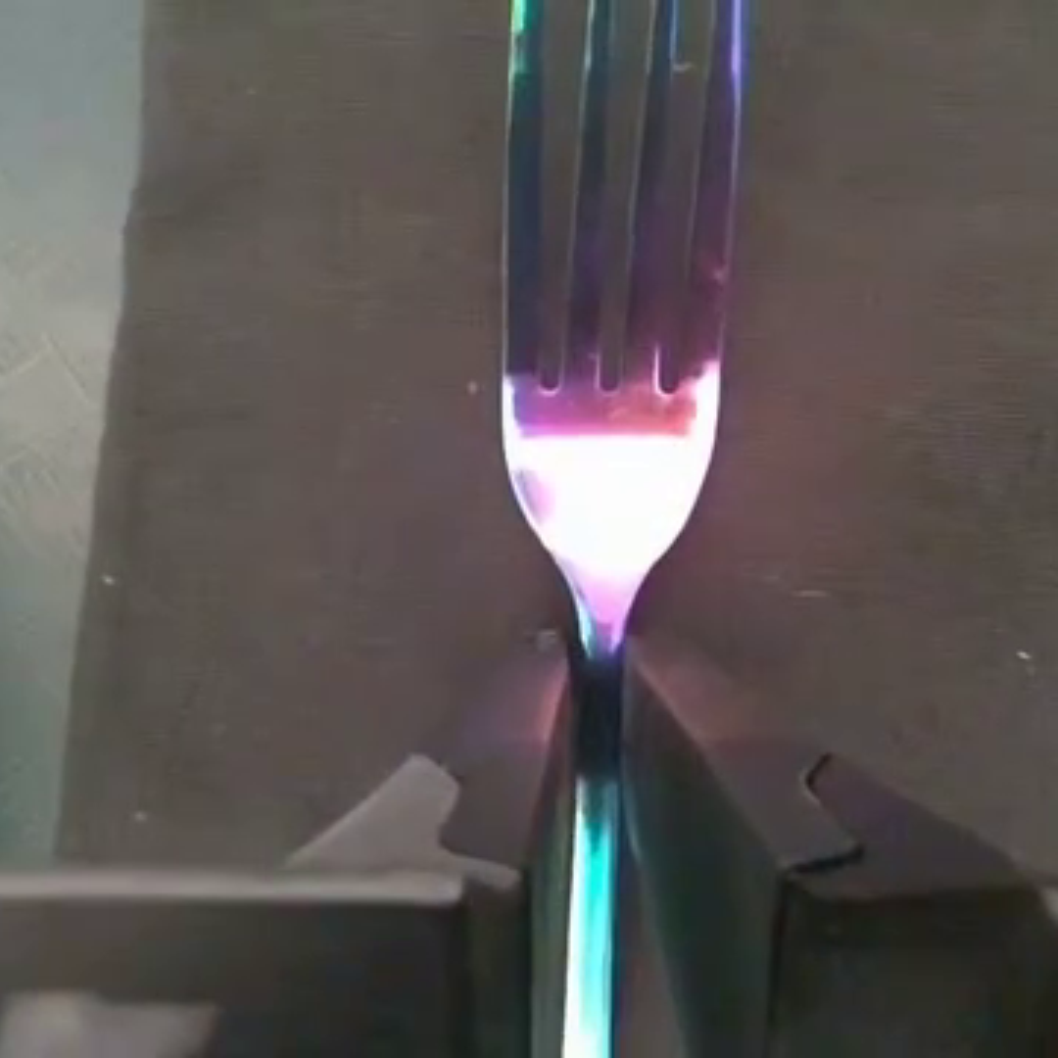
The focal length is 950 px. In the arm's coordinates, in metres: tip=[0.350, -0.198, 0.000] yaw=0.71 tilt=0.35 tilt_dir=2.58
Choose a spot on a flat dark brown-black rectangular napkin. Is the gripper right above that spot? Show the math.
Flat dark brown-black rectangular napkin: pixel (894, 442)
Spot straight below the gripper: (599, 689)
Error right in the picture: about 0.031 m
Error up in the picture: about 0.029 m
Picture right, in the arm's axes = (cos(yaw), sin(yaw)) = (cos(0.71), sin(0.71)) = (0.758, 0.652)
Picture up, in the arm's axes = (-sin(yaw), cos(yaw)) = (-0.652, 0.758)
Move = error right * picture right + error up * picture up = 0.031 * (0.758, 0.652) + 0.029 * (-0.652, 0.758) = (0.005, 0.042) m
Goal = tip + move = (0.350, -0.198) + (0.005, 0.042) = (0.355, -0.156) m
Distance to move = sqrt(0.005^2 + 0.042^2) = 0.042 m
Lined up (within 0.02 m)? 0.042 >= 0.02, so no
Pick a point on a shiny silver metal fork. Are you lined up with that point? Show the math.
Shiny silver metal fork: pixel (612, 477)
Spot straight below the gripper: (599, 689)
Error right in the picture: about 0.001 m
Error up in the picture: about 0.024 m
Picture right, in the arm's axes = (cos(yaw), sin(yaw)) = (cos(0.71), sin(0.71)) = (0.758, 0.652)
Picture up, in the arm's axes = (-sin(yaw), cos(yaw)) = (-0.652, 0.758)
Move = error right * picture right + error up * picture up = 0.001 * (0.758, 0.652) + 0.024 * (-0.652, 0.758) = (-0.015, 0.019) m
Goal = tip + move = (0.350, -0.198) + (-0.015, 0.019) = (0.335, -0.179) m
Distance to move = sqrt((-0.015)^2 + 0.019^2) = 0.024 m
Lined up (within 0.02 m)? 0.024 >= 0.02, so no
